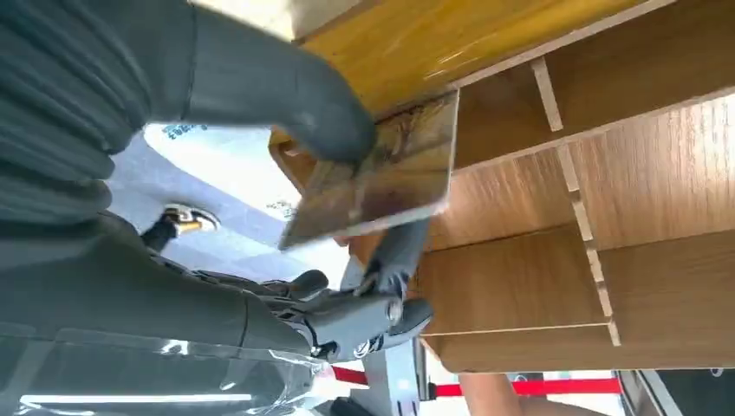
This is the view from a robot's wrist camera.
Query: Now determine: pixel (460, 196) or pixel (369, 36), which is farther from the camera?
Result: It's pixel (460, 196).
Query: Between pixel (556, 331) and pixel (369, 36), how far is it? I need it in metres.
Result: Estimated: 0.177 m.
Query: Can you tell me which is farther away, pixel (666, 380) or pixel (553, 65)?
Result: pixel (666, 380)
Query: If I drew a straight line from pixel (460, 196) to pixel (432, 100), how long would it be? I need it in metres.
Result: Estimated: 0.095 m.
